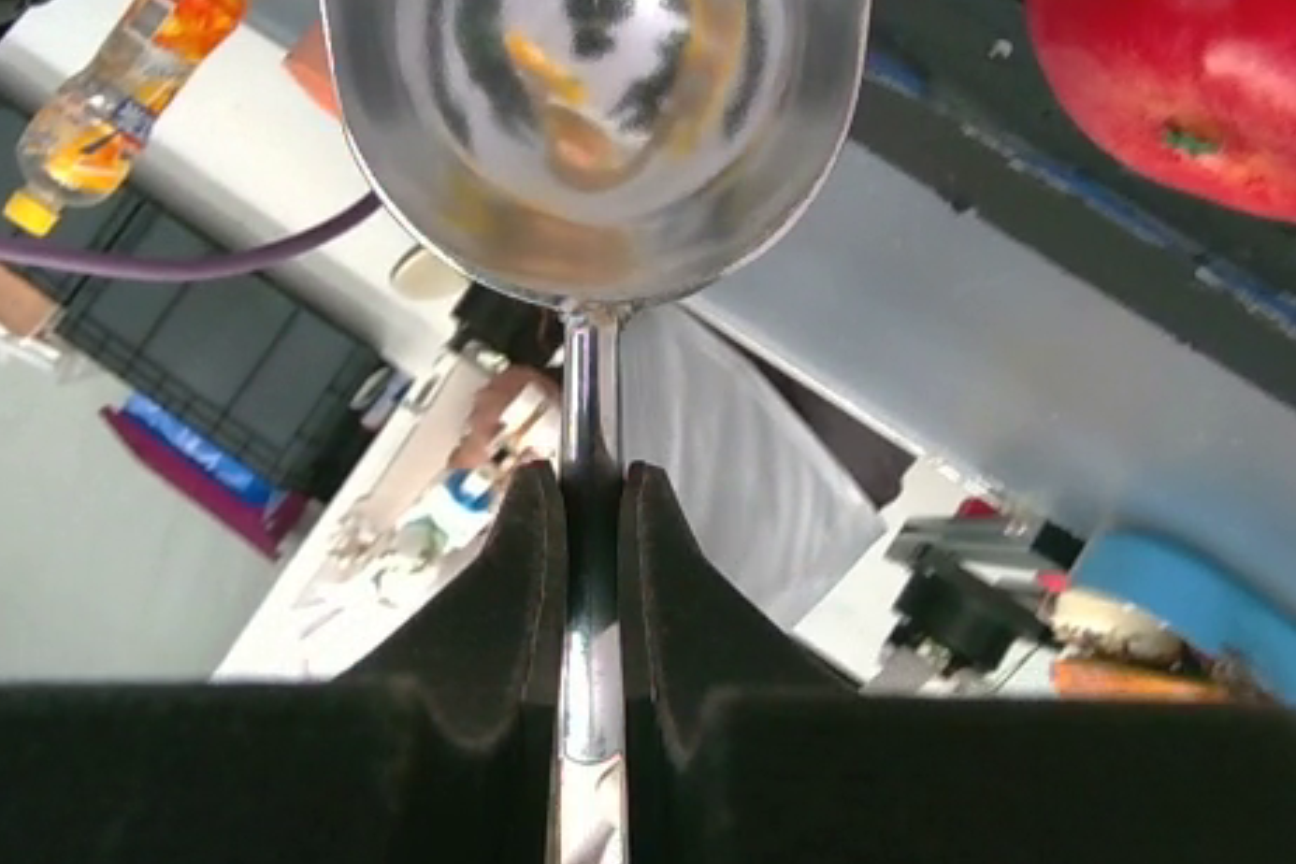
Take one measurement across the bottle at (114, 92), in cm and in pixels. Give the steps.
Actual size ≈ 5.5 cm
Edge pixels: (83, 69), (152, 121)
Size in the image = √((152 - 83)² + (121 - 69)²) = 86 px
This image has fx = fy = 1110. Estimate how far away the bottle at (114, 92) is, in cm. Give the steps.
Depth = focal length · actual size / size in the image = 1110 · 5.5 / 86 = 71.0 cm
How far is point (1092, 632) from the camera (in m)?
0.621
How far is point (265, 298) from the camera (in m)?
2.270
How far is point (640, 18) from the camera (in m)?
0.107
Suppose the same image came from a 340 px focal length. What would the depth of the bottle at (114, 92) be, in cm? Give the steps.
Depth = focal length · actual size / size in the image = 340 · 5.5 / 86 = 21.7 cm
